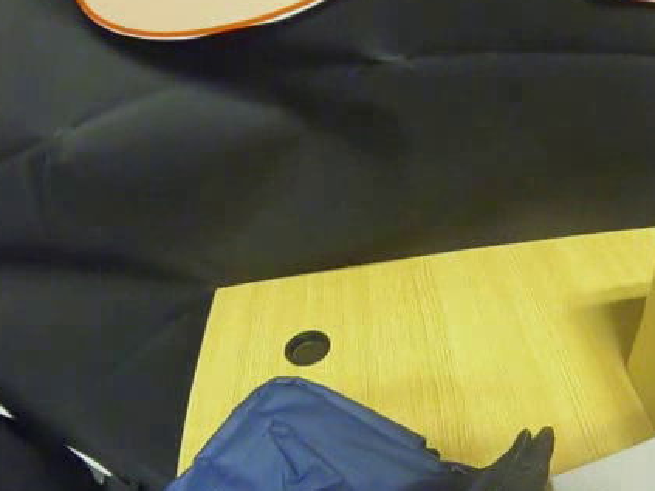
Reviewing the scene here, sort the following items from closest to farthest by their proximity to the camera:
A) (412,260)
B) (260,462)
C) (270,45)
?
(260,462) < (270,45) < (412,260)

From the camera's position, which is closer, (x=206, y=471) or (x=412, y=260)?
(x=206, y=471)

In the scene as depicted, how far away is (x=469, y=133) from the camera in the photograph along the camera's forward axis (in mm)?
507

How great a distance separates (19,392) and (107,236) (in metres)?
0.329

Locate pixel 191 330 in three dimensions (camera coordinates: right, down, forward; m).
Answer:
(-0.213, 0.139, 0.731)

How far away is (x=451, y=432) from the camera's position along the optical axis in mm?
447

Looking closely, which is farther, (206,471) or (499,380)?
(499,380)

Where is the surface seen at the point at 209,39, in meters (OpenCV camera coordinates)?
(-0.120, -0.223, 0.427)

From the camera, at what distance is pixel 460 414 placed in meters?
0.464

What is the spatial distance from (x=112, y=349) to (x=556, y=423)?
2.017 feet

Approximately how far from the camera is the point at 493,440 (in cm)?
42.6

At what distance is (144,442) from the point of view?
2.519 ft

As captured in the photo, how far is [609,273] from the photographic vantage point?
1.874ft

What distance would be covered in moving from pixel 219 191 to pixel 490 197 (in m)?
0.321

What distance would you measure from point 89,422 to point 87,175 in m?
0.461

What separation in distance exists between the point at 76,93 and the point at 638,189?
0.673m

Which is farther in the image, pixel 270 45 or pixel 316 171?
pixel 316 171

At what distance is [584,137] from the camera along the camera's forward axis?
0.497 m

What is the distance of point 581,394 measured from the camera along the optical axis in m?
0.442

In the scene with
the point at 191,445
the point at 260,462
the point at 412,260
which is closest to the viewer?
the point at 260,462

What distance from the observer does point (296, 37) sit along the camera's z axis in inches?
16.89

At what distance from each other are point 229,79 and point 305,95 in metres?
0.079

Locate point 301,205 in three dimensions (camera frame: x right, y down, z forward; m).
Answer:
(-0.033, -0.055, 0.593)
